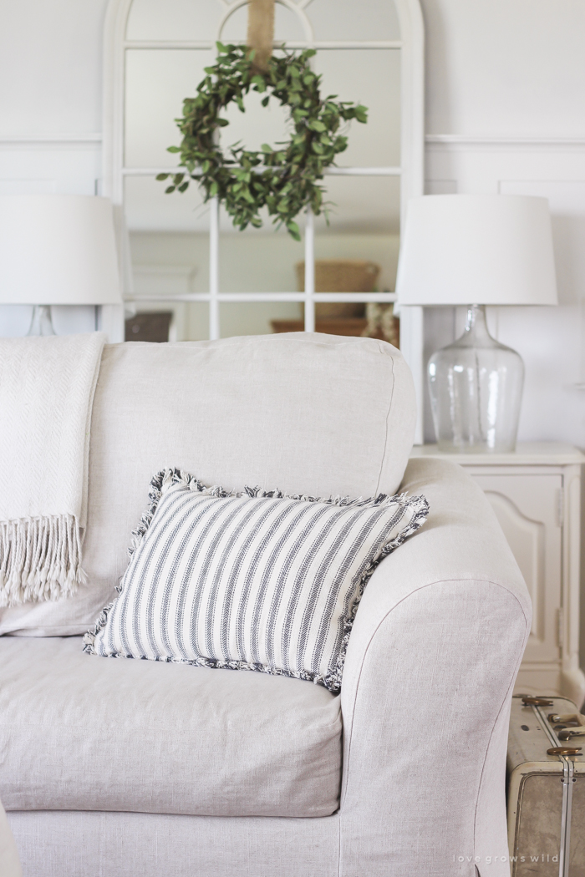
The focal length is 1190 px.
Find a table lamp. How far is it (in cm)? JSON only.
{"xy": [475, 281], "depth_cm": 259.0}
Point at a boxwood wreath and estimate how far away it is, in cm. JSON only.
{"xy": [267, 165], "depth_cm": 284.3}
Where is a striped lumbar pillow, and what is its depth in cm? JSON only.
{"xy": [249, 577], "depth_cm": 184.7}
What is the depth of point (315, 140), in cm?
283.9
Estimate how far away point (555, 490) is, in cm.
257.6
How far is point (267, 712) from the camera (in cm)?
173.9
